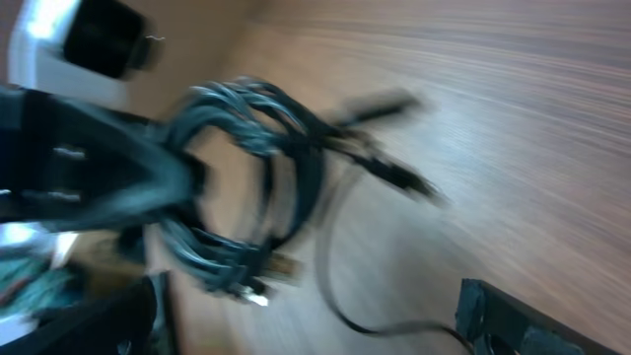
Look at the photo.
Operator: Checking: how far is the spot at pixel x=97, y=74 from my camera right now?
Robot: Looks like 17.2 centimetres.
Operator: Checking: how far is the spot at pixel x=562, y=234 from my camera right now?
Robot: Looks like 19.1 centimetres.
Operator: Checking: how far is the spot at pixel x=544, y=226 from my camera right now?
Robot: Looks like 19.9 centimetres.
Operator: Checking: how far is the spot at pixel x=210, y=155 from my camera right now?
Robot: Looks like 61.4 centimetres.
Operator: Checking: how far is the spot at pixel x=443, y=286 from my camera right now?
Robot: Looks like 22.8 centimetres.
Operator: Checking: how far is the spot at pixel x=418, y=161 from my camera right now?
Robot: Looks like 28.1 centimetres.
